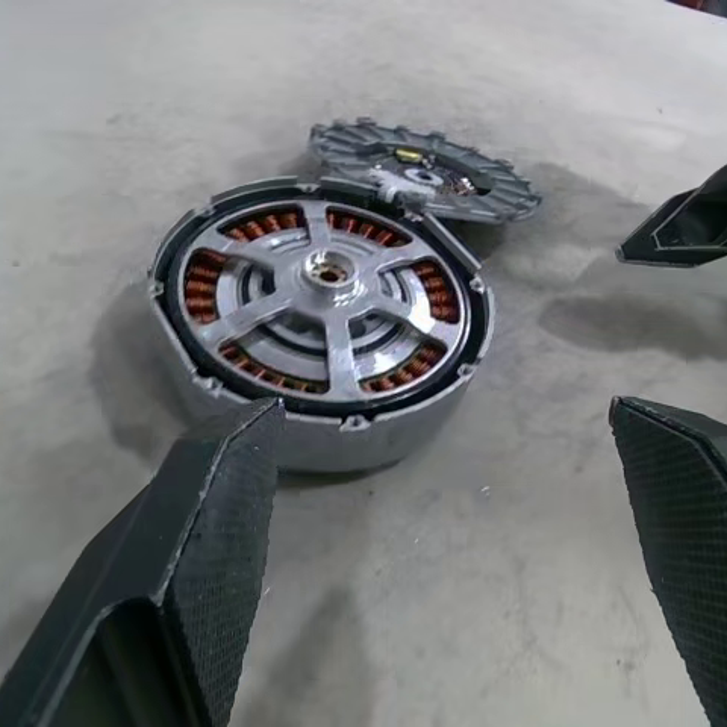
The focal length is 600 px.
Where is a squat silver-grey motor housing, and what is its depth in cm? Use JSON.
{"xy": [318, 318], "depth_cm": 13.9}
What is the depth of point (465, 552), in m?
0.140
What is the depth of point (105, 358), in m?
0.153
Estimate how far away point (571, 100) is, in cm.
33.0
